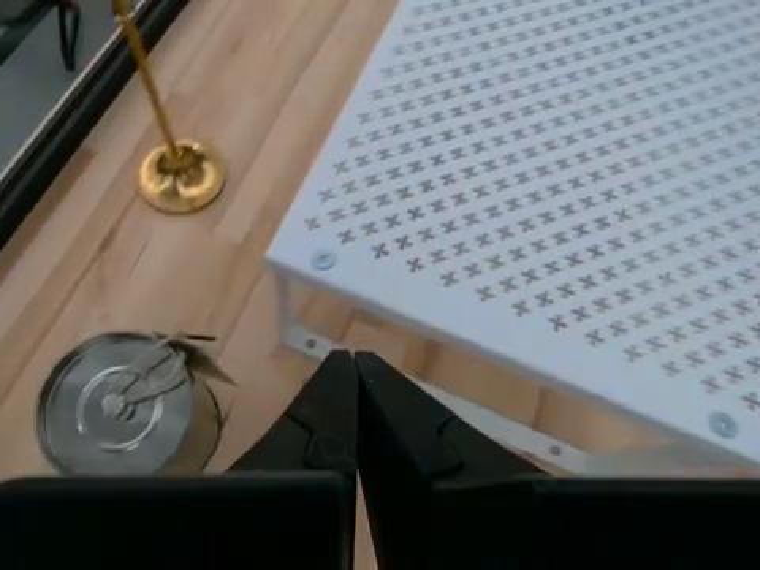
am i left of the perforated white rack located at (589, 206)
Yes
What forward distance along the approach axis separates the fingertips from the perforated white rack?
~13.9 cm
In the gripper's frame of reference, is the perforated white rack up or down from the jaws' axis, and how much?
Up 1.1 cm
